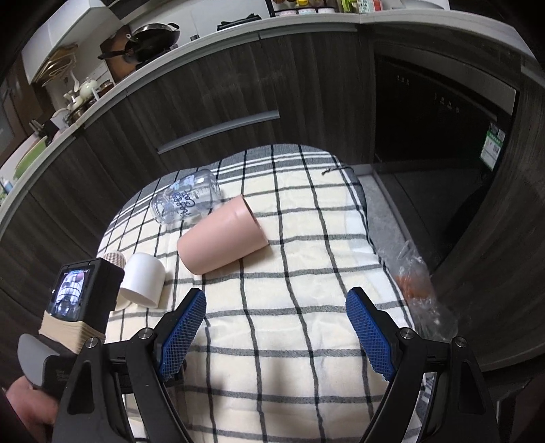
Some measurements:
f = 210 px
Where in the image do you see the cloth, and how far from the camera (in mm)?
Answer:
(306, 340), 199 mm
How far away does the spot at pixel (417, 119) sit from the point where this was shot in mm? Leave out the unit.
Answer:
424
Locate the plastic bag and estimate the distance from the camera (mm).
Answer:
(419, 283), 509 mm
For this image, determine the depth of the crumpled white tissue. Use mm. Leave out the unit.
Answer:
no crumpled white tissue in view
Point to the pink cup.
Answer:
(221, 235)
